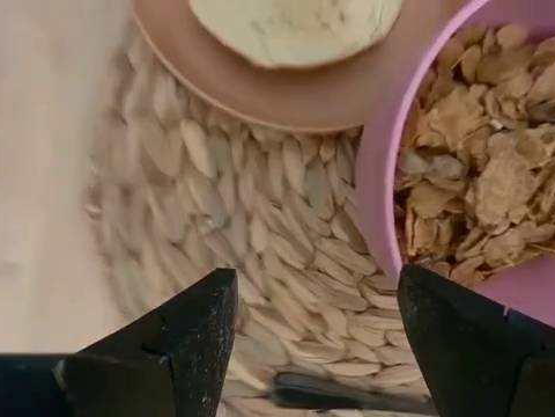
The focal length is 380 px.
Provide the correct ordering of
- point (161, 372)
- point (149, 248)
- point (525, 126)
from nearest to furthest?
point (161, 372) → point (525, 126) → point (149, 248)

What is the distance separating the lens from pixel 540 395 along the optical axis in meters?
0.055

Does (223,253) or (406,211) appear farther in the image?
(223,253)

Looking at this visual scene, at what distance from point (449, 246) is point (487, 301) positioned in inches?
3.88

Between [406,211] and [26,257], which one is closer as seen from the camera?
[406,211]

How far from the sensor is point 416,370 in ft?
0.701

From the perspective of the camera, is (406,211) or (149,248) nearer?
(406,211)

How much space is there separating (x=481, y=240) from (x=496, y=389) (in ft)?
0.368

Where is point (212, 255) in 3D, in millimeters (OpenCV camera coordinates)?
(-35, 25, 202)

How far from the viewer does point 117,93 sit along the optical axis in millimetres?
203

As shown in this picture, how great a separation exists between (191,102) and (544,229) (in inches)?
7.22

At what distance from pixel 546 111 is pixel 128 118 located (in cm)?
20.7

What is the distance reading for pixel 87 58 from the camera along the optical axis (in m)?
0.209

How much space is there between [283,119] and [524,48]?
119mm

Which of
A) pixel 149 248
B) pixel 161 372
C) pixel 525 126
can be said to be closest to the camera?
pixel 161 372

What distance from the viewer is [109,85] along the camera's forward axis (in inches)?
8.03

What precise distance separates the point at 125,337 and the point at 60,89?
0.190 m

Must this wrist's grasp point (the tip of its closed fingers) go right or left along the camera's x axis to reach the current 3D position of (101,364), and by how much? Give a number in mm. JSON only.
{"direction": "left", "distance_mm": 33}

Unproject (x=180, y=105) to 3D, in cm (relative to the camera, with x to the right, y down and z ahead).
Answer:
(-5.2, -5.5, 20.3)

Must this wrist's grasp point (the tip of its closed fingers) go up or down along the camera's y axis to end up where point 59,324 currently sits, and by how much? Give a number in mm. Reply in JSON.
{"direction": "down", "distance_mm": 43}

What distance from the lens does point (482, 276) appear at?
0.169 metres

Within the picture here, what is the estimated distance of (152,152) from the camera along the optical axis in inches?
7.95

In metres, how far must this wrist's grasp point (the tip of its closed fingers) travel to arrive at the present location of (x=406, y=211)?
0.080

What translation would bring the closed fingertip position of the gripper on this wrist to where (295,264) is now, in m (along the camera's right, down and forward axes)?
(-0.003, 0.011, 0.098)

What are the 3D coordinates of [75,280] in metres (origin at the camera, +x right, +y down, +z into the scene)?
(-0.108, 0.039, 0.203)

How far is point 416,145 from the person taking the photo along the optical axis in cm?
16.7

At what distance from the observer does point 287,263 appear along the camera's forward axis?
0.206 metres
